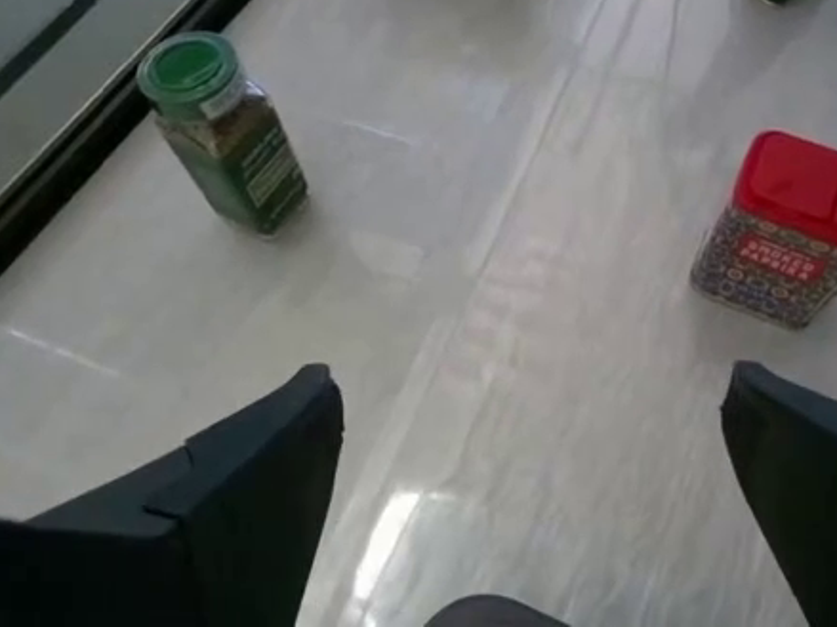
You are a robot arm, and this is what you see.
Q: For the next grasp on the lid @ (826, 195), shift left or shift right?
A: Confirmed: right.
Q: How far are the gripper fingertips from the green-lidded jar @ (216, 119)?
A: approx 24.8 centimetres
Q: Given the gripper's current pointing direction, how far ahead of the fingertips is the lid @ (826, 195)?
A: About 16.5 centimetres along the axis.
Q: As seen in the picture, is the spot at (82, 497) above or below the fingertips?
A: In the picture, the spot at (82, 497) is below the fingertips.
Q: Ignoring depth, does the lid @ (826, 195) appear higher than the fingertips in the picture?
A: Yes.
